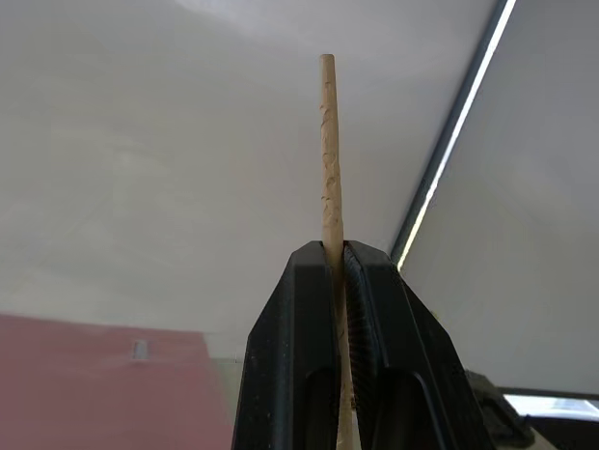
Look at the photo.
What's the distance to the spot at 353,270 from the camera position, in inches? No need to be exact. 3in
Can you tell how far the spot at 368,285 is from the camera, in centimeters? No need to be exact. 7cm
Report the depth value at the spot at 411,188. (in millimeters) 843mm
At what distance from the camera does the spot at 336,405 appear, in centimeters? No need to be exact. 6cm
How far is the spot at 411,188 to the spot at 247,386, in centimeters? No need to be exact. 83cm
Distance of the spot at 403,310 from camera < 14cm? yes
